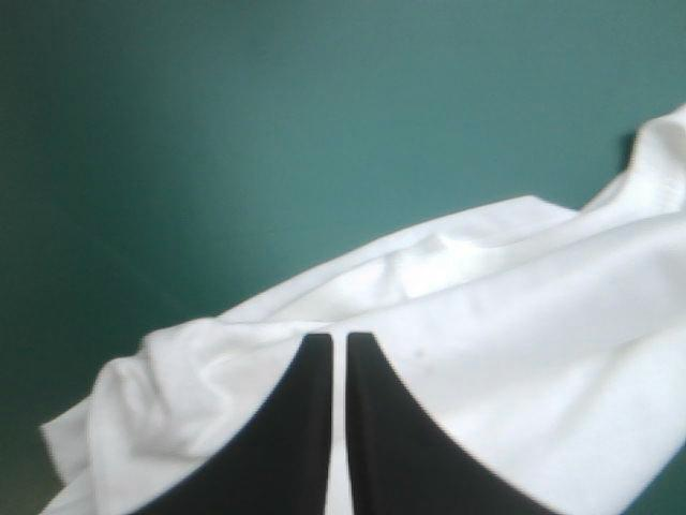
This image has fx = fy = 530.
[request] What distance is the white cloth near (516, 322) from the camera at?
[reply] 220 mm
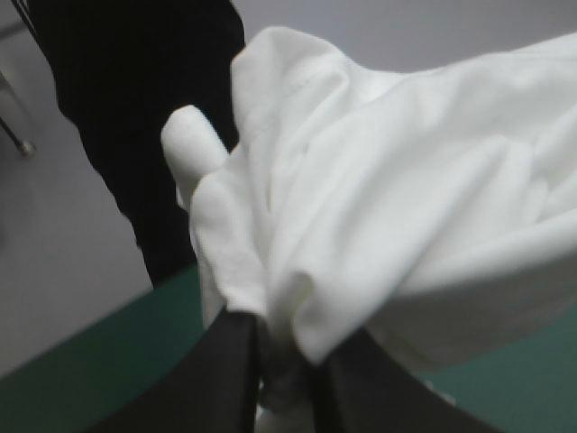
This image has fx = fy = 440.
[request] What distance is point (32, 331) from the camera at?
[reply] 1729 mm
